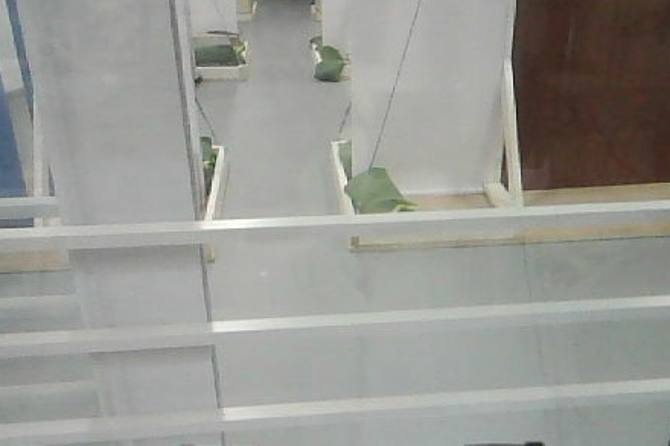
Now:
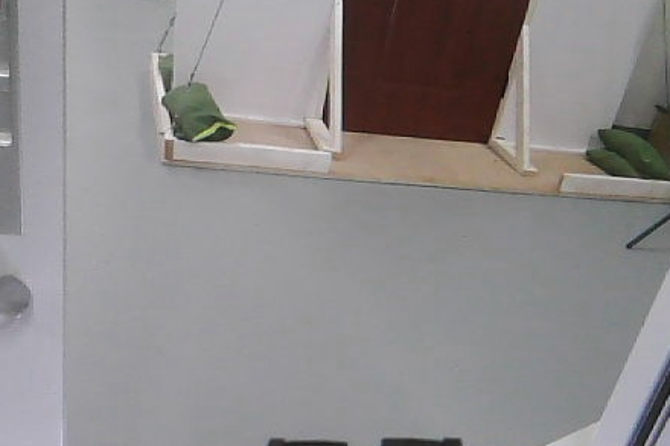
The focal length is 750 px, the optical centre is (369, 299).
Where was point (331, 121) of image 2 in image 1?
[510, 182]
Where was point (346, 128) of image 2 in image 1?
[527, 188]
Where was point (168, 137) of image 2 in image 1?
[353, 226]
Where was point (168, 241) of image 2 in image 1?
[362, 331]
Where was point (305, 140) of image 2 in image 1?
[486, 207]
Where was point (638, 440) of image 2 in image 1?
out of view
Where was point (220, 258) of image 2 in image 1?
[413, 344]
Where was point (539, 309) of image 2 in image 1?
out of view
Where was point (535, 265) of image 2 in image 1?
out of view
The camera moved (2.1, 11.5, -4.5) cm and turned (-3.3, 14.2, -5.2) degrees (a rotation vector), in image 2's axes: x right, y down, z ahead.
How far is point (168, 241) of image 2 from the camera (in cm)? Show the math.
Match in image 1: (362, 331)
Lens distortion: small
With the camera's turn undone = (362, 331) rotated by (3.3, -14.2, 5.2) degrees = (171, 279)
Shift in y = 279 - 241 = 38 px
Pixels from centre = 279 - 299 = -20 px
Depth = (focal length · move down - pixels from centre · move ahead) / shift = (750 · 11.5 - (-20) · (-4.5)) / 38 = (8625 - 90) / 38 = 8535 / 38 = 224.6 cm
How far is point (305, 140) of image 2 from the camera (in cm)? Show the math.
Match in image 1: (486, 207)
Lens distortion: small
With the camera's turn undone = (486, 207) rotated by (3.3, -14.2, 5.2) degrees = (309, 166)
Shift in y = 166 - 140 = 26 px
Pixels from centre = 166 - 299 = -133 px
Depth = (focal length · move down - pixels from centre · move ahead) / shift = (750 · 11.5 - (-133) · (-4.5)) / 26 = (8625 - 598.5) / 26 = 8026.5 / 26 = 308.7 cm
